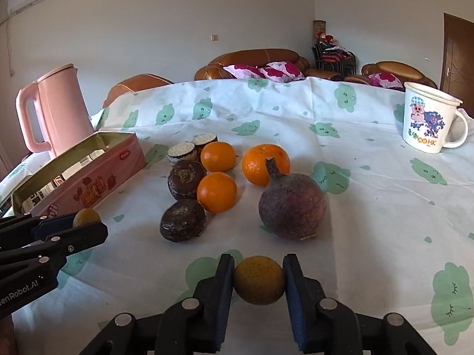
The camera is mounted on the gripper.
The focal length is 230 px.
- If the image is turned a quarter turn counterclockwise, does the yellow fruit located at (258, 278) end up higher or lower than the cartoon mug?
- lower
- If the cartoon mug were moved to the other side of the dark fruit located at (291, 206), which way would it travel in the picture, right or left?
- left
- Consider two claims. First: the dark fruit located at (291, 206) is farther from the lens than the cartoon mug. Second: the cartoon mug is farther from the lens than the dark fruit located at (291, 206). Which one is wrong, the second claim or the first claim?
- the first claim
